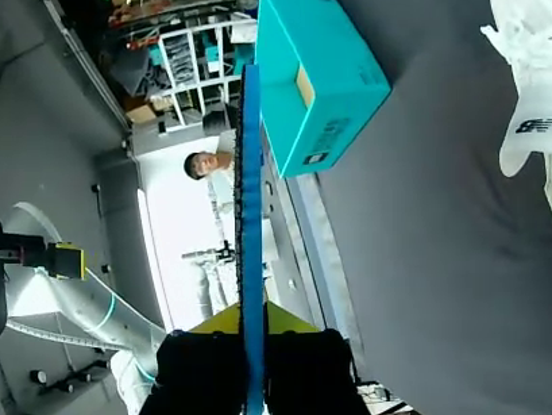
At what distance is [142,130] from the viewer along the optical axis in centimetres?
485.9

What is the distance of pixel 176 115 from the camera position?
4.760 meters

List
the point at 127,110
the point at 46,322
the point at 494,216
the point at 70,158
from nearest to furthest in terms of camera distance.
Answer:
the point at 494,216 < the point at 46,322 < the point at 70,158 < the point at 127,110

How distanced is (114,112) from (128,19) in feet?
7.550

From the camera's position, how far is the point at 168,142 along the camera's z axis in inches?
191.48

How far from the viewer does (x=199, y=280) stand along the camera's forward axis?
1603 mm

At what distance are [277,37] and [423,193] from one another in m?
0.484

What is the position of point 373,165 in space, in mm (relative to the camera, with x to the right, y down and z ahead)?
(193, -81, 536)

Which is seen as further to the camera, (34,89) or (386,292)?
(34,89)

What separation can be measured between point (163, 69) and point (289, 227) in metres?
3.028

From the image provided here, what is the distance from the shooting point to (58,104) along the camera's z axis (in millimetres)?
2977

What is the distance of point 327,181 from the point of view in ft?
2.613

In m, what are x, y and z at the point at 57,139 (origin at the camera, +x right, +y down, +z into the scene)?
(-3.253, -0.996, 3.235)

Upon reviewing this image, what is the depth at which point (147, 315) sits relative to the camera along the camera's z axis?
167.96 inches

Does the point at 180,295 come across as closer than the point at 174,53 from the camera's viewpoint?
No

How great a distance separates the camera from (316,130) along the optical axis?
0.491m

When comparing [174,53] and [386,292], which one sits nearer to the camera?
[386,292]

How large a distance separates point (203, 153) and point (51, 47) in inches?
102.11

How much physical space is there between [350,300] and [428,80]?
67.9cm

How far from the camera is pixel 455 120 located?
0.980ft

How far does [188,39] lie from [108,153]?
3.020m

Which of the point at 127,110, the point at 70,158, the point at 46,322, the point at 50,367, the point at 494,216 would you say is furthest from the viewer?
the point at 127,110

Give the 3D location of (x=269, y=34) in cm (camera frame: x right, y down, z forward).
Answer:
(-1.0, -40.4, 57.8)
